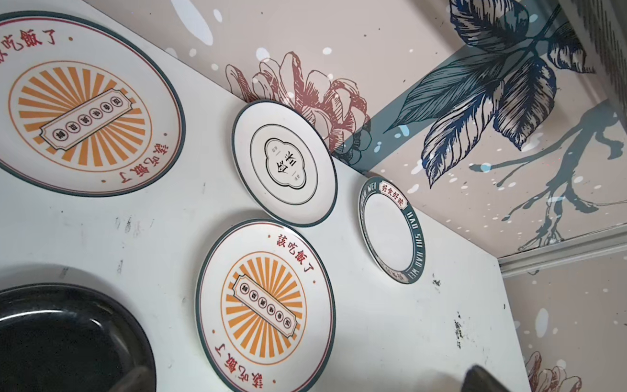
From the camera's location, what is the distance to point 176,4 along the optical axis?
367 millimetres

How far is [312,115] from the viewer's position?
1.653 ft

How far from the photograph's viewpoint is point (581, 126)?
52.2 centimetres

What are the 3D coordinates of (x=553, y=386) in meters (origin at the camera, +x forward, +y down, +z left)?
(0.753, 0.408, -0.550)

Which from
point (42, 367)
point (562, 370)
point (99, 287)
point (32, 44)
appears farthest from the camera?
point (562, 370)

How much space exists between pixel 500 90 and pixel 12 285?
580mm

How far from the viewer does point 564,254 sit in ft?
2.688

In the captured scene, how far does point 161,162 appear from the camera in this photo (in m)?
0.326

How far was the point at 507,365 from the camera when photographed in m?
0.697

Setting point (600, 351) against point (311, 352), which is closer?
point (311, 352)

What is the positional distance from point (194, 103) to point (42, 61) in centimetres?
14.7

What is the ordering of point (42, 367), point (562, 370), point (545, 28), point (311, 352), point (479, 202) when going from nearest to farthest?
point (42, 367) < point (311, 352) < point (545, 28) < point (479, 202) < point (562, 370)

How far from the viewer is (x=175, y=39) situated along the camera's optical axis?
1.318ft

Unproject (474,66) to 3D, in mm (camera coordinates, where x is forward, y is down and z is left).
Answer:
(440, -162, -216)

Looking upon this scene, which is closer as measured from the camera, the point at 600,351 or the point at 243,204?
the point at 243,204

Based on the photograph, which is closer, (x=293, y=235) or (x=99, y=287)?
(x=99, y=287)

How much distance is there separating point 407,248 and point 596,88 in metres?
0.348

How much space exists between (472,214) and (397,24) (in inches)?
19.47

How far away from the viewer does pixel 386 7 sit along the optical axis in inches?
14.83

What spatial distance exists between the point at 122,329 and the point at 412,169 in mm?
516

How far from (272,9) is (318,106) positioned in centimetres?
14.9

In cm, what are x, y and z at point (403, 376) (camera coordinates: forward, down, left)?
(46.9, 24.4, -13.0)

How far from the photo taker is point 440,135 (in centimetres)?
54.6
